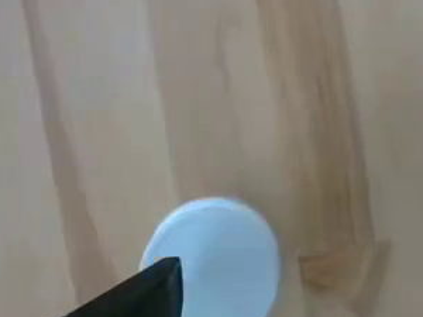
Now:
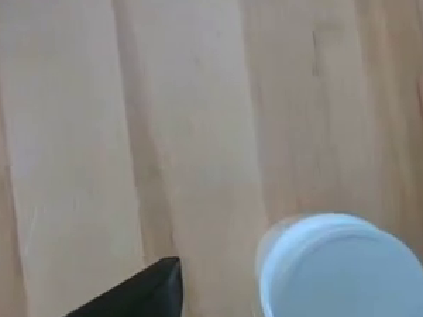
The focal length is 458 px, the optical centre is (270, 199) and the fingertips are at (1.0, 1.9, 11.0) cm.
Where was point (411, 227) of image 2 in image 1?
[312, 206]
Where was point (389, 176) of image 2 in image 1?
[293, 160]
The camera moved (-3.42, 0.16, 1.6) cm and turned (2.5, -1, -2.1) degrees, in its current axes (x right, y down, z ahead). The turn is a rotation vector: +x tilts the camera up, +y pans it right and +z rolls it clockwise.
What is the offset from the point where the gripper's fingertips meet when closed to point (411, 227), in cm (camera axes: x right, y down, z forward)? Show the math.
Same point in image 1: (312, 206)
Lens distortion: small
Without the rotation = (312, 206) rotated by (-2.5, 1, 2.1) degrees = (319, 228)
Disparity in x = 319 - 411 = -92 px
Pixels from centre = 319 - 270 = 49 px
Depth = (focal length * move right - pixels from centre * move ahead) / disparity = (458 * (-3.42) - 49 * 1.6) / (-92) = (-1566.36 - 78.4) / (-92) = -1644.76 / (-92) = 17.9 cm
Right of the camera = (x - centre x) * depth / focal length = (411 - 270) * 17.9 / 458 = 5.5 cm
Down from the camera = (y - centre y) * depth / focal length = (227 - 199) * 17.9 / 458 = 1.1 cm
Offset = (right, down, depth) - fingertips = (5.5, 1.1, 17.9) - (1.0, 1.9, 11.0) = (4.5, -0.8, 6.9) cm
If I closed now, would that point be between the fingertips? no
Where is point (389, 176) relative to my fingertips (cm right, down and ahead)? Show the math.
Same point in image 1: (293, 160)
Lens distortion: small
Without the rotation = (293, 160) rotated by (-2.5, 1, 2.1) degrees = (302, 181)
Disparity in x = 302 - 389 = -87 px
Pixels from centre = 302 - 270 = 32 px
Depth = (focal length * move right - pixels from centre * move ahead) / disparity = (458 * (-3.42) - 32 * 1.6) / (-87) = (-1566.36 - 51.2) / (-87) = -1617.56 / (-87) = 18.6 cm
Right of the camera = (x - centre x) * depth / focal length = (389 - 270) * 18.6 / 458 = 4.8 cm
Down from the camera = (y - centre y) * depth / focal length = (176 - 199) * 18.6 / 458 = -0.9 cm
Offset = (right, down, depth) - fingertips = (4.8, -0.9, 18.6) - (1.0, 1.9, 11.0) = (3.8, -2.8, 7.6) cm
If I closed now, would that point be between the fingertips? no
